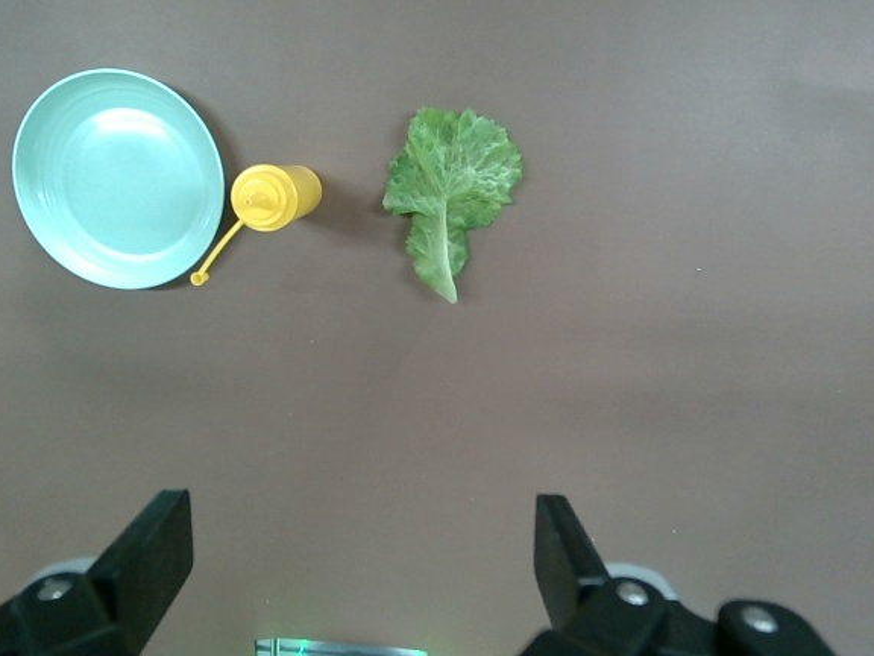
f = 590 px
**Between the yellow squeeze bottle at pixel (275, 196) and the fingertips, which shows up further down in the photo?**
the fingertips

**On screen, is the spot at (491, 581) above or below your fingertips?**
below

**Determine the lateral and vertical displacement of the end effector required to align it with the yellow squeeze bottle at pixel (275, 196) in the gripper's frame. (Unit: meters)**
left 0.079 m / up 0.098 m

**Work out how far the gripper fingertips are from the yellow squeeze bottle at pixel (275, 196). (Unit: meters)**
0.289 m

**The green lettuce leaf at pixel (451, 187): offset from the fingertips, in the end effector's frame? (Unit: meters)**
right 0.054 m / up 0.112 m / forward 0.382 m

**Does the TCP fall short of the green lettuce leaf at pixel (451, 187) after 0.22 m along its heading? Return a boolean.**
true

